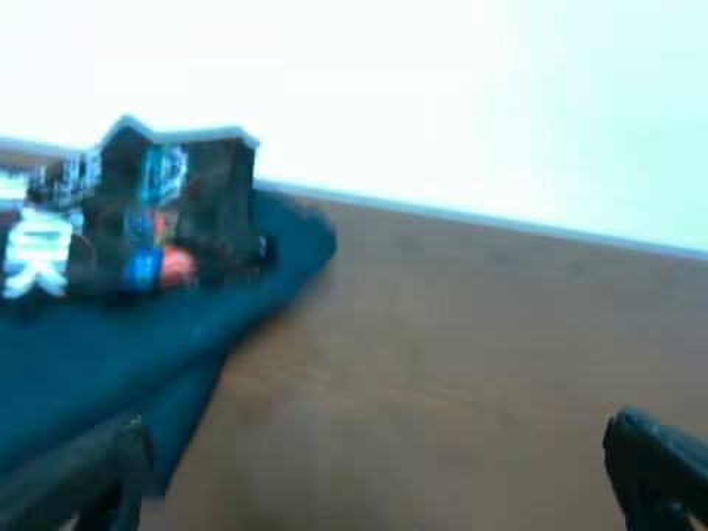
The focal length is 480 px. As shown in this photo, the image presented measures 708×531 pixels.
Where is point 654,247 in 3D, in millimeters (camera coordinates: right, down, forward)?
(419, -26, 640)

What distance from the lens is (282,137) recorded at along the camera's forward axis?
0.592 meters

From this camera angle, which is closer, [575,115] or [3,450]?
[3,450]

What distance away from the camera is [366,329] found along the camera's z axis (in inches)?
16.18

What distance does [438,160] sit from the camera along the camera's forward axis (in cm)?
59.5

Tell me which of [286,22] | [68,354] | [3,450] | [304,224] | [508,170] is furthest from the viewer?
[508,170]

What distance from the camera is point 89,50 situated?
1.837ft

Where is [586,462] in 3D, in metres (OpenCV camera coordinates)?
(0.162, 0.137, 0.323)

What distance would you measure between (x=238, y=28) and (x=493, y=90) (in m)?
0.295

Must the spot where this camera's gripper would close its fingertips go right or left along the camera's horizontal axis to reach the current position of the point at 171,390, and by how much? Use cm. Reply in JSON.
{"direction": "left", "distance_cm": 11.2}

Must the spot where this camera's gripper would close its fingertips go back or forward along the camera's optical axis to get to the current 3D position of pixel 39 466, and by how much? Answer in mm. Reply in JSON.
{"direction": "back", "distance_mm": 25}

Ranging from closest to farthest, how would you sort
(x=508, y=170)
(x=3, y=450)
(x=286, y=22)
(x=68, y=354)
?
(x=3, y=450) → (x=68, y=354) → (x=286, y=22) → (x=508, y=170)

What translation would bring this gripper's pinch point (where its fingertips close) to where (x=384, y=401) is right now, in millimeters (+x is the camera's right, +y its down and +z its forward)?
(17, 65, 250)

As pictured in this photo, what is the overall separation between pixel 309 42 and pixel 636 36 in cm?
36.3

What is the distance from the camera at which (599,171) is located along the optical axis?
59.0 cm

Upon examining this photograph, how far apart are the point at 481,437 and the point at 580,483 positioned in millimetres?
70

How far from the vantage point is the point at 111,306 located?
290mm

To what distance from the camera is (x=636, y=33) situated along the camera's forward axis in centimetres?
50.8

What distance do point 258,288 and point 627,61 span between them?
49.0cm

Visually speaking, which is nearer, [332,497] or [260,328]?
[332,497]

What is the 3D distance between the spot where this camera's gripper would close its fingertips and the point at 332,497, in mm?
211

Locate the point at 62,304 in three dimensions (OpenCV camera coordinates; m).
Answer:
(-0.167, 0.023, 0.284)

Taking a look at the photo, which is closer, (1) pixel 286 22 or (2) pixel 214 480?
(2) pixel 214 480

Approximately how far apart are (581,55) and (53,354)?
56.6 centimetres

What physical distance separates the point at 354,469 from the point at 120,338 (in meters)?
0.157

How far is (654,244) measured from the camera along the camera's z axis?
0.638 metres

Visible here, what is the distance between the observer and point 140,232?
31.9 centimetres
